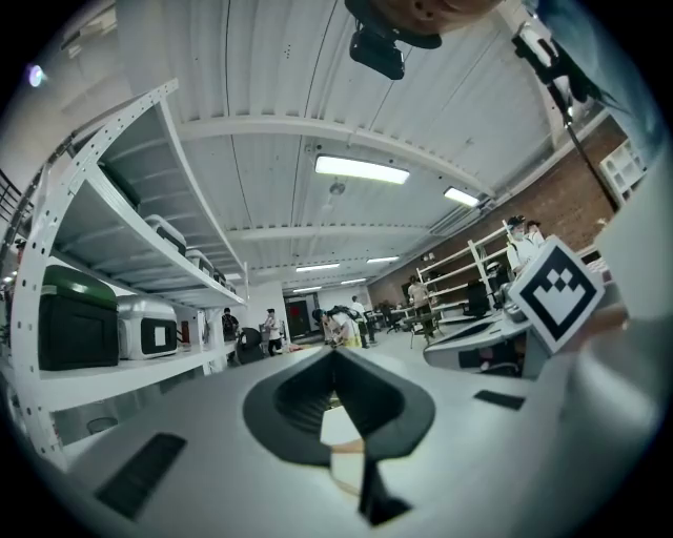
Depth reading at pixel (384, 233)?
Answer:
Pixel (384, 233) sits 3.58m from the camera.
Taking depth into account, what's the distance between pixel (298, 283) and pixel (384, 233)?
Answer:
Pixel (384, 233) lies at a distance from pixel (298, 283) of about 2.97m.
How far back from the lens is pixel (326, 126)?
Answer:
Pixel (326, 126) sits 1.18m from the camera.
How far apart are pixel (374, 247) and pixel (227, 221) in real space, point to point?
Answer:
The distance separating pixel (374, 247) and pixel (227, 221) is roughly 3.76m.
